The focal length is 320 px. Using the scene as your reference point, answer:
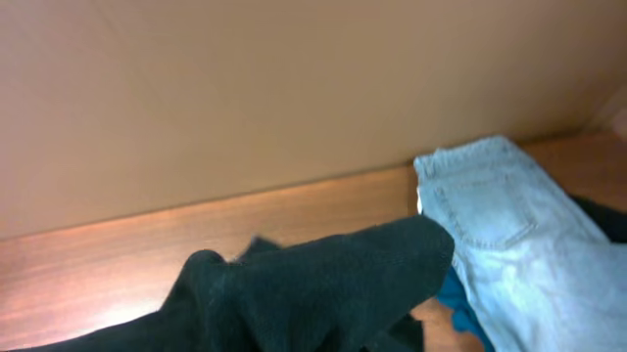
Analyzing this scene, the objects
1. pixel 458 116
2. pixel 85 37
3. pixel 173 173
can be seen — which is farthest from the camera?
pixel 173 173

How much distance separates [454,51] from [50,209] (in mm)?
836

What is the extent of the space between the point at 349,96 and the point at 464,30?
0.589 ft

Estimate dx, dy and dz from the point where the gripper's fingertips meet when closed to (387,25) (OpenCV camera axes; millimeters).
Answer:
(99, -227, 311)

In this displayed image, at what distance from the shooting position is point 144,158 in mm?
570

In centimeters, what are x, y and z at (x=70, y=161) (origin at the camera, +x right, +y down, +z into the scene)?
(-42.4, -2.4, 55.5)

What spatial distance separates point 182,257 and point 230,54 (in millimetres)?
420

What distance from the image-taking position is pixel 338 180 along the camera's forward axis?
67.1cm

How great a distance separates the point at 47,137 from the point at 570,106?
897 mm

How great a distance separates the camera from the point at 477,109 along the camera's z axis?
553mm

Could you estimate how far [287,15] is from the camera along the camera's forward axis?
0.381m

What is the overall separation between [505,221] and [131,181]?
0.674 meters

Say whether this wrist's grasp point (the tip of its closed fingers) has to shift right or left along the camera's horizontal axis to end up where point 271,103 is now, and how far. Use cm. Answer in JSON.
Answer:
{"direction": "left", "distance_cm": 5.9}

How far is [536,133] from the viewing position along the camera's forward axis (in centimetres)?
62.1

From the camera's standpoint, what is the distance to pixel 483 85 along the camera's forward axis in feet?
1.673

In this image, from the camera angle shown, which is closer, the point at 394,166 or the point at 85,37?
the point at 85,37

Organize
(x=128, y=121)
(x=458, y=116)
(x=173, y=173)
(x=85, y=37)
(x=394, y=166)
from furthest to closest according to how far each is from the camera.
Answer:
(x=394, y=166)
(x=173, y=173)
(x=458, y=116)
(x=128, y=121)
(x=85, y=37)

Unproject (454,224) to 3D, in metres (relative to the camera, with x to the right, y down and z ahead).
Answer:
(0.235, 0.080, 0.517)

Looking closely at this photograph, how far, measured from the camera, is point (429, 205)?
550mm

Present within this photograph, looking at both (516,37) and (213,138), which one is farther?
(213,138)

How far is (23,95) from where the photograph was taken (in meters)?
0.433

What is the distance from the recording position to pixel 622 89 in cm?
54.6

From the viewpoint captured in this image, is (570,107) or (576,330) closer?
(576,330)

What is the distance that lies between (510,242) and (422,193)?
0.156 metres

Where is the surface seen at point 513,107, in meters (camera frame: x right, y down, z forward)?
(0.360, -0.121, 0.557)

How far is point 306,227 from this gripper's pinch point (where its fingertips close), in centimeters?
52.9

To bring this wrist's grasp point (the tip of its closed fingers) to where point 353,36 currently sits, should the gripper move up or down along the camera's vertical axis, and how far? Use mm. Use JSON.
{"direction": "up", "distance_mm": 216}
